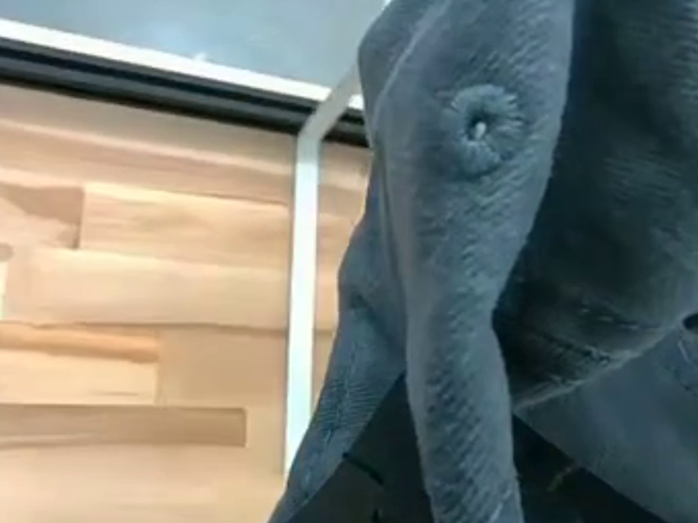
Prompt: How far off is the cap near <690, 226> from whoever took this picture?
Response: 3.8 inches

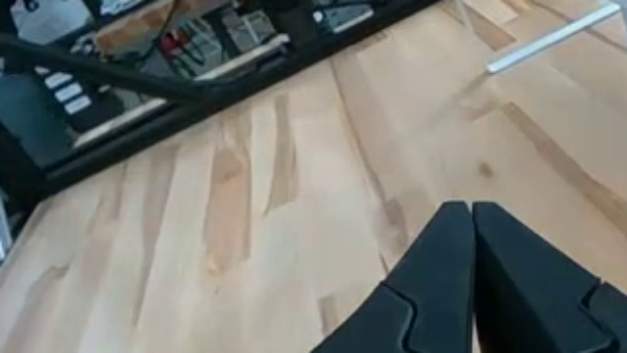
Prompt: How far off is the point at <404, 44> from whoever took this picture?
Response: 26.9 inches

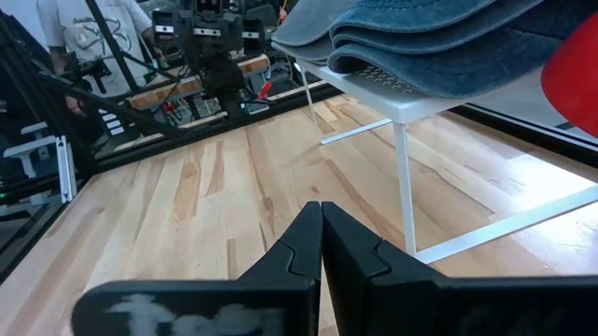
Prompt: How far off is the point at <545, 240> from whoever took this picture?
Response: 10.3 inches

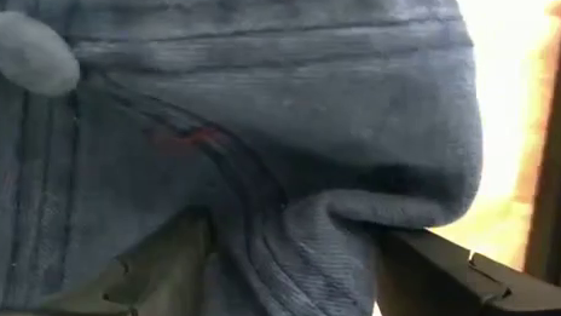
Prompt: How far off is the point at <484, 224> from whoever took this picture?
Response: 5.4 inches

